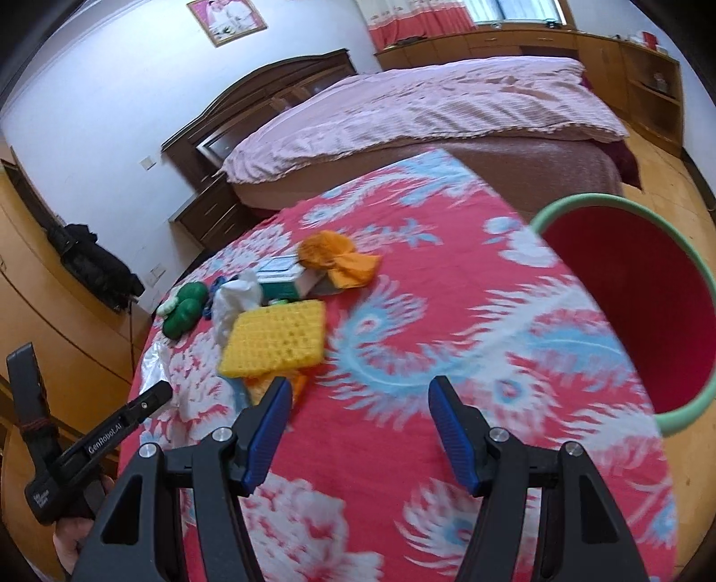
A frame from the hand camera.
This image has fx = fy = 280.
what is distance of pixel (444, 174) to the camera 0.286 m.
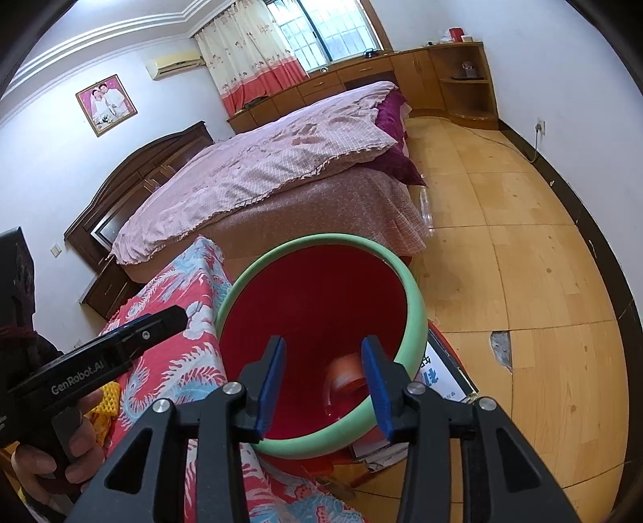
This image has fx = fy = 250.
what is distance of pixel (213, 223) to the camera 0.812 m.
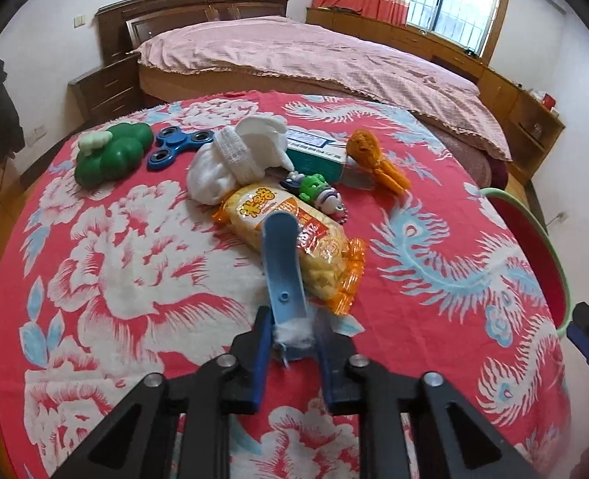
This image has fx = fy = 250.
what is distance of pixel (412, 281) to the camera 0.149 m.
